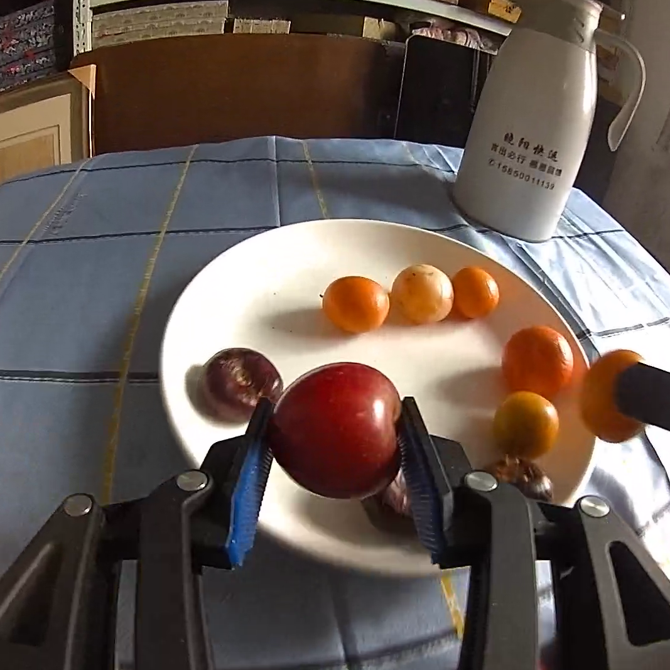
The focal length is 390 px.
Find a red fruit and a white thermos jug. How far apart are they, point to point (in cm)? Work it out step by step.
Red fruit: at (331, 434), depth ≈ 9.8 cm
White thermos jug: at (530, 130), depth ≈ 32.6 cm
Offset in the image plane ≈ 29.6 cm
Depth offset = 32.6 − 9.8 = 22.8 cm
Total distance = √(offset in the image plane² + depth offset²) = √(29.6² + 22.8²) = 37.4 cm
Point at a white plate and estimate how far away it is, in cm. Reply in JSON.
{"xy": [258, 292], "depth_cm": 25.6}
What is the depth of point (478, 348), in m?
0.253
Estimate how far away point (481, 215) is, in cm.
40.8
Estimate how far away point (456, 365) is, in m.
0.240
